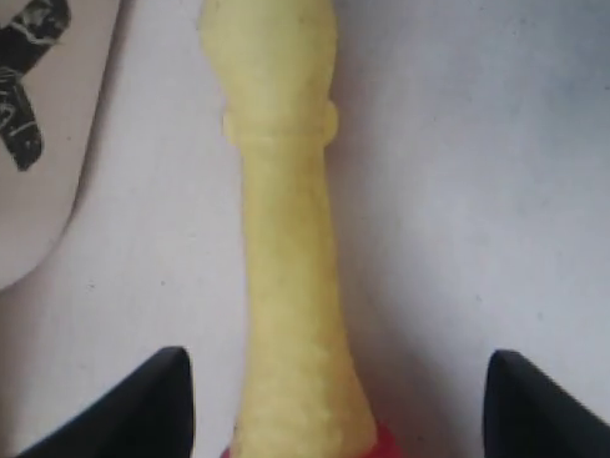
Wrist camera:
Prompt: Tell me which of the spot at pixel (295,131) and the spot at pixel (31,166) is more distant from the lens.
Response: The spot at pixel (31,166).

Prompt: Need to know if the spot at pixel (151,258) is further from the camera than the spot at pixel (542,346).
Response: Yes.

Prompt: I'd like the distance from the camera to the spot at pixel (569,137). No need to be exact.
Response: 0.18 metres.

